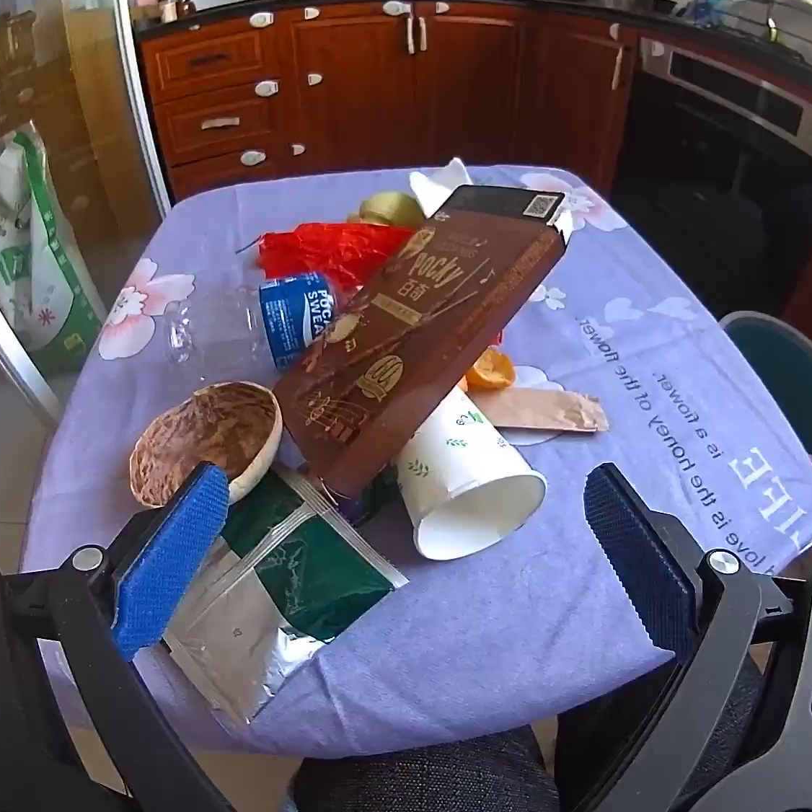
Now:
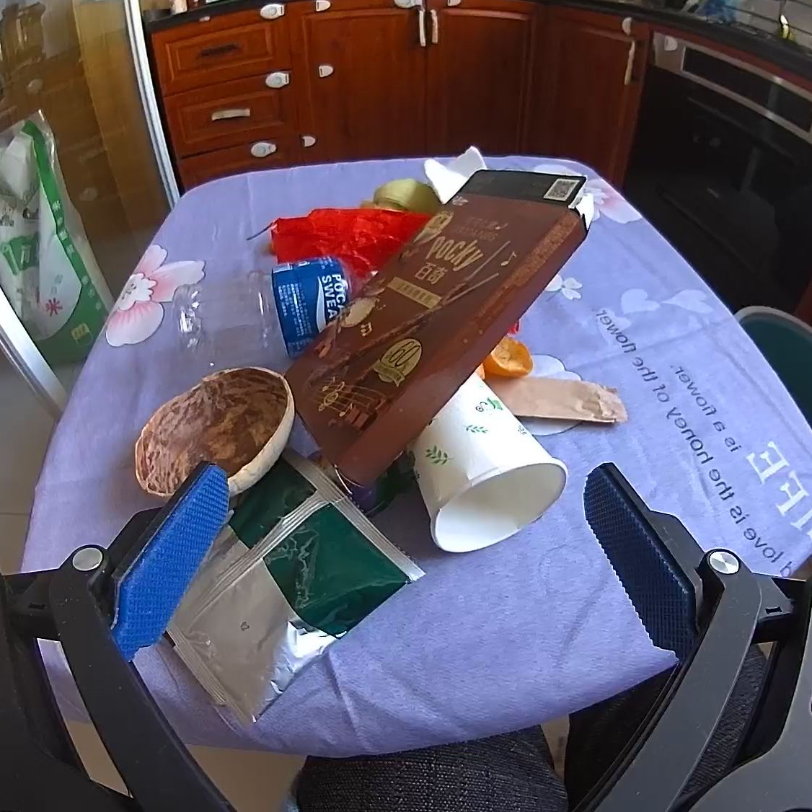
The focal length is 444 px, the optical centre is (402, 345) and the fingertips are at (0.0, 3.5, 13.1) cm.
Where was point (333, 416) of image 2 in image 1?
[319, 430]
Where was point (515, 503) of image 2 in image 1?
[498, 512]
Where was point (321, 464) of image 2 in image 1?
[309, 477]
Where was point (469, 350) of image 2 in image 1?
[449, 366]
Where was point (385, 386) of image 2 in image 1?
[368, 401]
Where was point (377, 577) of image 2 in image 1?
[363, 585]
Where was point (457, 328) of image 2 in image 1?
[437, 345]
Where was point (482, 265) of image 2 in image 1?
[463, 282]
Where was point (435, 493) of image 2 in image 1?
[417, 504]
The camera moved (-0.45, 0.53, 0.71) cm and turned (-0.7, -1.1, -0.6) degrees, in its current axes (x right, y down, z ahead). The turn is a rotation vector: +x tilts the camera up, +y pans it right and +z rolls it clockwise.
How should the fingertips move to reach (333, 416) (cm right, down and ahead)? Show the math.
In image 1: (319, 430)
Lens distortion: small
With the camera's turn undone = (319, 430) rotated by (0.7, 1.1, 0.6) degrees = (327, 423)
Shift in y = 423 - 416 = 7 px, too small to triangulate
Depth by eye ≈ 21.1 cm
Right of the camera = (x - centre x) · depth / focal length = (333 - 402) · 21.1 / 444 = -3.3 cm
Down from the camera = (y - centre y) · depth / focal length = (416 - 345) · 21.1 / 444 = 3.4 cm
Offset = (right, down, depth) - fingertips = (-3.3, 3.4, 21.1) - (0.0, 3.5, 13.1) = (-3.3, -0.1, 8.0) cm
Between the fingers? no
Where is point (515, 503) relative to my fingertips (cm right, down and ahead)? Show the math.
In image 1: (498, 512)
Lens distortion: too large to triangulate
Depth by eye ≈ 21.2 cm
Right of the camera ≈ 5.8 cm
Down from the camera ≈ 8.1 cm
Offset = (right, down, depth) - fingertips = (5.8, 8.1, 21.2) - (0.0, 3.5, 13.1) = (5.8, 4.6, 8.1) cm
Between the fingers? no
